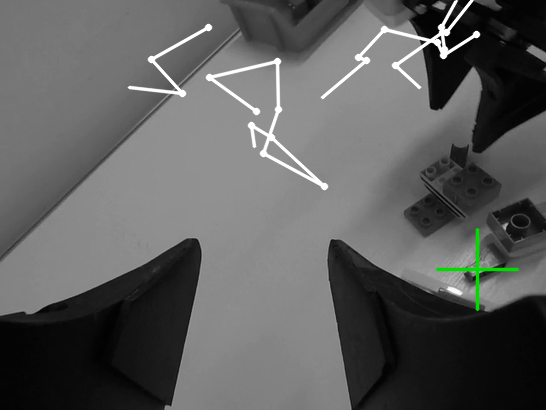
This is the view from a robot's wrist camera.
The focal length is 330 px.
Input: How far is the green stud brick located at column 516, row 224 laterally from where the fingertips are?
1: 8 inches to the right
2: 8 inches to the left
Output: 1
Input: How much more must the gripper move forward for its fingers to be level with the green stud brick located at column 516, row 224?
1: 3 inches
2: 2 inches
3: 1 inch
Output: 1
